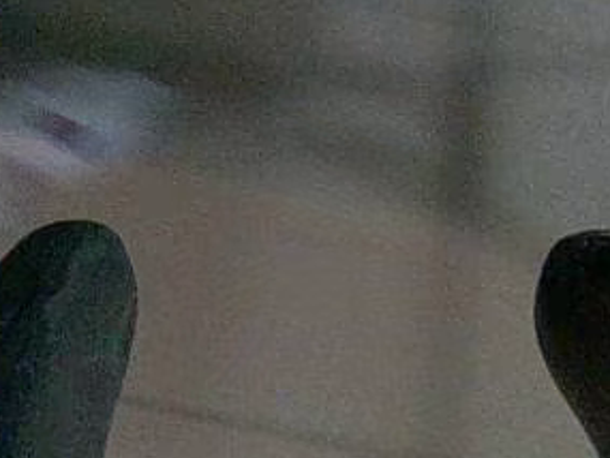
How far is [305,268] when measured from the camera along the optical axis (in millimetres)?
815

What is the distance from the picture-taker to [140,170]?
857 mm

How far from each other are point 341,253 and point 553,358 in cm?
72.3

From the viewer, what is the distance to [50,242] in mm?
89

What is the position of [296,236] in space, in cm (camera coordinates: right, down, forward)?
(-0.9, 0.7, 83.0)

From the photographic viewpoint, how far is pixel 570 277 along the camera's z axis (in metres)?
0.098

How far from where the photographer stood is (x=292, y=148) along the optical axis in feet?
2.891

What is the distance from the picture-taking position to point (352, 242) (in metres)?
0.831

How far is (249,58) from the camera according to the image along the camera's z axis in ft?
3.076

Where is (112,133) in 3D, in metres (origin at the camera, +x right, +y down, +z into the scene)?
(-0.195, -0.096, 0.868)

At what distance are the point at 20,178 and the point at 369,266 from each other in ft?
1.142

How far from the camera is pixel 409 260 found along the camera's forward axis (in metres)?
0.827

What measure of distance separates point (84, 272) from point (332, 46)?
89.7cm

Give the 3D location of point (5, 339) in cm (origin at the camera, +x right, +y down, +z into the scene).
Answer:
(-2.4, 0.9, 7.0)

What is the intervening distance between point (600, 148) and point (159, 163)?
0.455m

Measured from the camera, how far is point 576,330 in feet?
0.314

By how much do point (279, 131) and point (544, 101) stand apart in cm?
29.0
